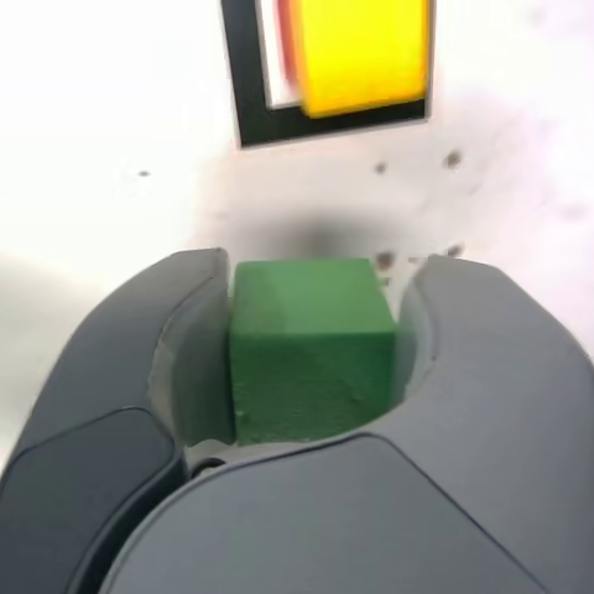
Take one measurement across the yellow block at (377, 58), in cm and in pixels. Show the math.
Real span ≈ 5.3 cm
Endpoints: (295, 58), (428, 58)
Span in pixels = 428 − 295 = 133 px
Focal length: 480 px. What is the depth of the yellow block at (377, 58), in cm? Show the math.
Distance from the camera = focal length × real span ÷ span in pixels = 480 × 5.3 ÷ 133 = 19.1 cm
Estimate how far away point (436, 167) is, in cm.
25.8
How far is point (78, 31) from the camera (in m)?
0.226
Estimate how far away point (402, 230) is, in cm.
27.6
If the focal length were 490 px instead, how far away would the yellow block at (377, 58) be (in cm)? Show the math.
Distance from the camera = focal length × real span ÷ span in pixels = 490 × 5.3 ÷ 133 = 19.5 cm
